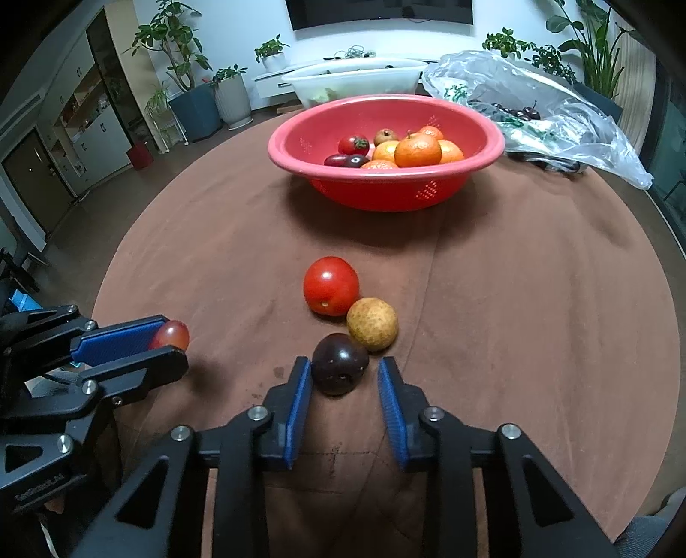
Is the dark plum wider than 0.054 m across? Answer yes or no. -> no
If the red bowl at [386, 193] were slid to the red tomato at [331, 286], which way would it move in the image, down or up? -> down
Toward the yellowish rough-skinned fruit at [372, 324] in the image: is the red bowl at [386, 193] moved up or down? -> down
